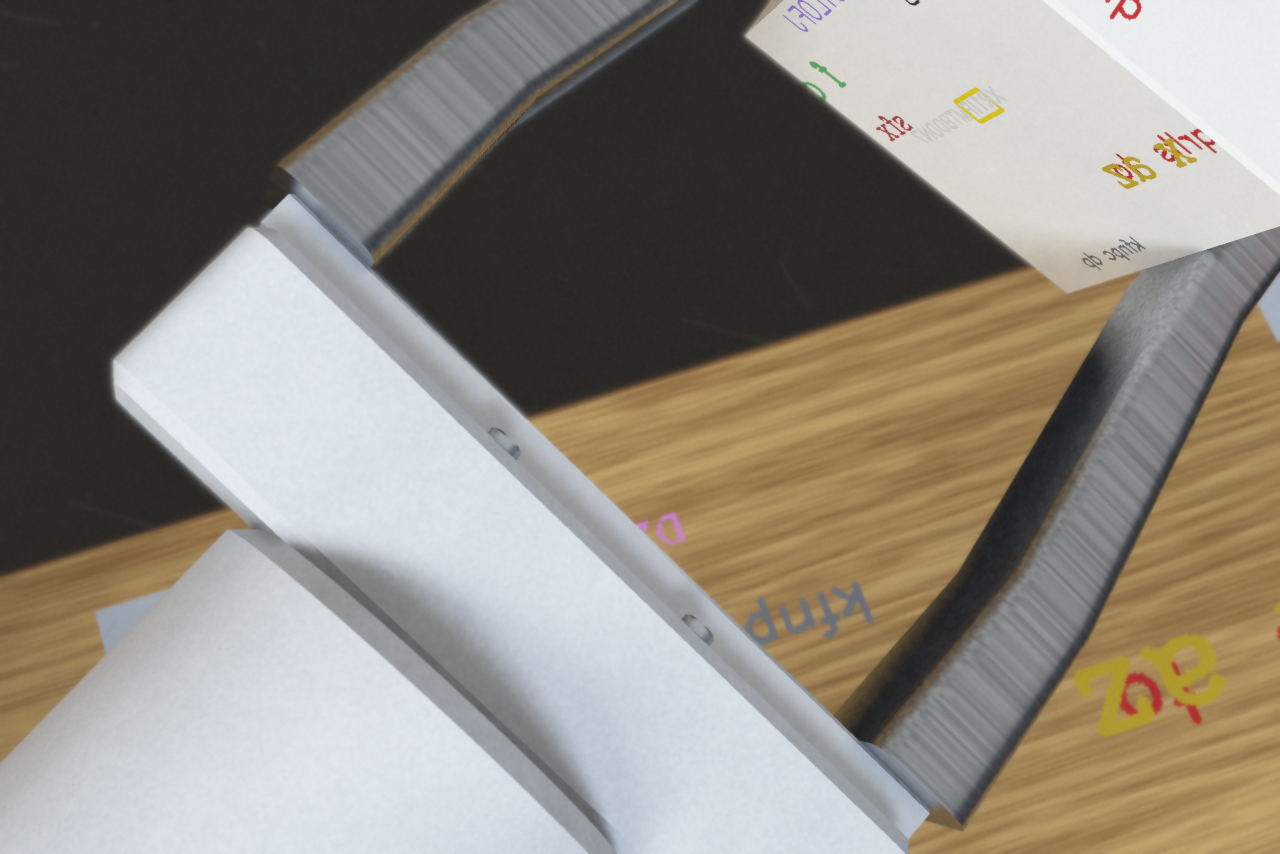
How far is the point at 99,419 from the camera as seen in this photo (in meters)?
1.188

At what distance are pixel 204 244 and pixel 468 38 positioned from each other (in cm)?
101.2

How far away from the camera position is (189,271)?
1230 millimetres

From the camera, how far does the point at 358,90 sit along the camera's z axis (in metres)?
1.286

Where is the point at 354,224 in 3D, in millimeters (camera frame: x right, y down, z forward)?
(-35, -25, 250)

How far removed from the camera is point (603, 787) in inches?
9.89

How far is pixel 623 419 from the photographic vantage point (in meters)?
0.523

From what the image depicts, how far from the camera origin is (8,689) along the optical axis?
19.31 inches

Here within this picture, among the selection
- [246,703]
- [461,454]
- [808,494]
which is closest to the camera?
[246,703]

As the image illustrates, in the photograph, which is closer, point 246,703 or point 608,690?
point 246,703

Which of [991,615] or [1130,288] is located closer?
[991,615]

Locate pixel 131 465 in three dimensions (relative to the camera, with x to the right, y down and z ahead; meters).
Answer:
(-0.291, 0.022, 1.176)

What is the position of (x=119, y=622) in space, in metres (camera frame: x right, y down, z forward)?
(-0.126, 0.047, 0.498)

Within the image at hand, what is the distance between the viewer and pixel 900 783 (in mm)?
269

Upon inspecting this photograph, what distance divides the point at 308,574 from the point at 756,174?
1046 millimetres

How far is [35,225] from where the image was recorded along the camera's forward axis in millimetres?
1241

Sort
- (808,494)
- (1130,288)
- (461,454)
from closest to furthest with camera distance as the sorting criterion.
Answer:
(461,454), (1130,288), (808,494)

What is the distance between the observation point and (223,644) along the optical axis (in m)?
0.235

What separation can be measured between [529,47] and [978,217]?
9.2 cm

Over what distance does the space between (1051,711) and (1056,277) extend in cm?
19.6

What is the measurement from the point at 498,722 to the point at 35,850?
2.18 inches

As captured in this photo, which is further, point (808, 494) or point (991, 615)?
point (808, 494)

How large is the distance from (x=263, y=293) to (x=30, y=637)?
27.8 centimetres
